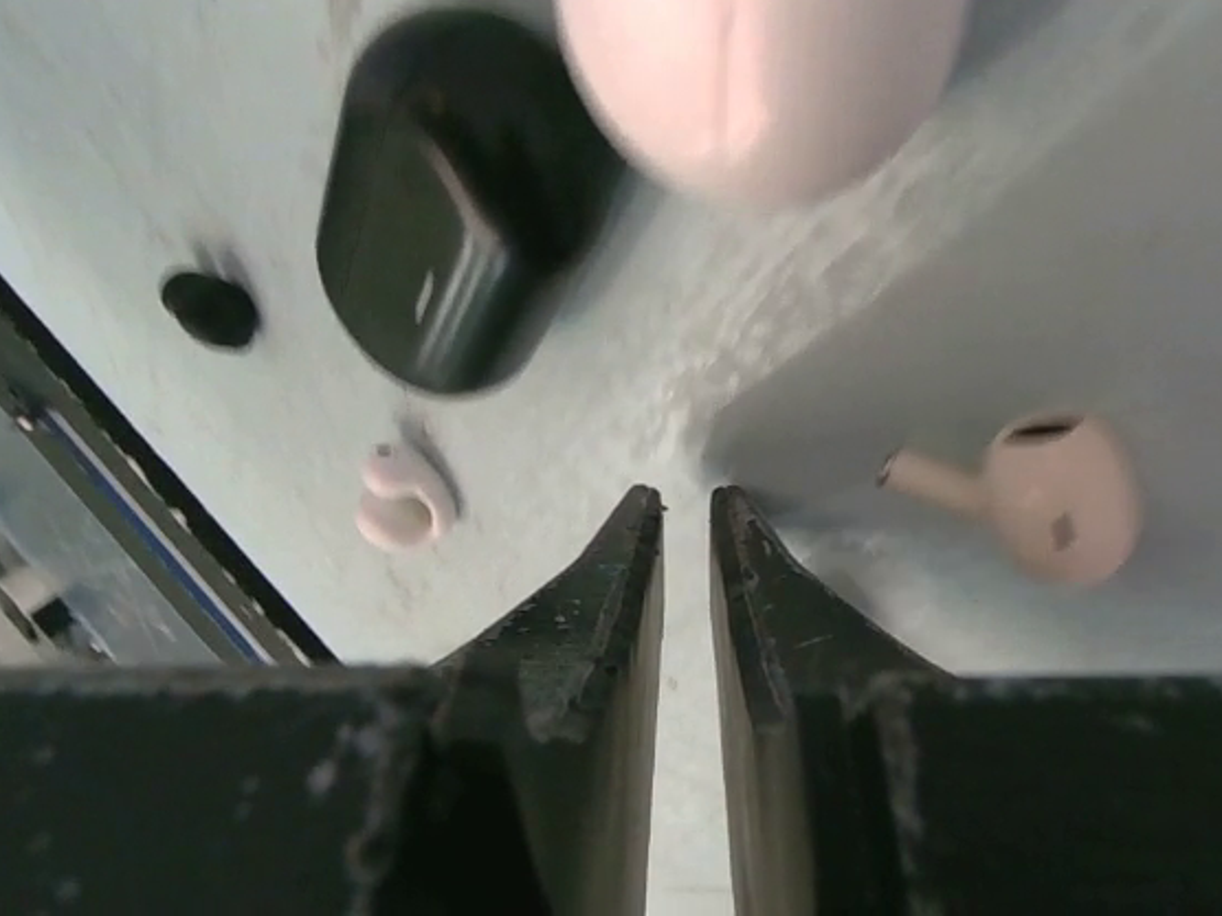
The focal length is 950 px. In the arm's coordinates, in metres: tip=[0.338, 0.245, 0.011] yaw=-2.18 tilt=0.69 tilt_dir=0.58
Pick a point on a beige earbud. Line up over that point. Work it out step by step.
Beige earbud: pixel (1051, 493)
Spot straight below the gripper: (703, 484)
Offset right in the picture ≈ 0.052 m
Offset up in the picture ≈ 0.029 m
Picture right, in the arm's axes = (cos(yaw), sin(yaw)) = (cos(-2.18), sin(-2.18)) = (-0.572, -0.820)
Picture up, in the arm's axes = (-sin(yaw), cos(yaw)) = (0.820, -0.572)
Move = offset right × picture right + offset up × picture up = 0.052 × (-0.572, -0.820) + 0.029 × (0.820, -0.572) = (-0.006, -0.059) m
New position = tip + move = (0.338, 0.245) + (-0.006, -0.059) = (0.332, 0.186) m
Length of the move = √((-0.006)² + (-0.059)²) = 0.059 m
Already lined up (within 0.02 m)? 0.059 ≥ 0.02, so no
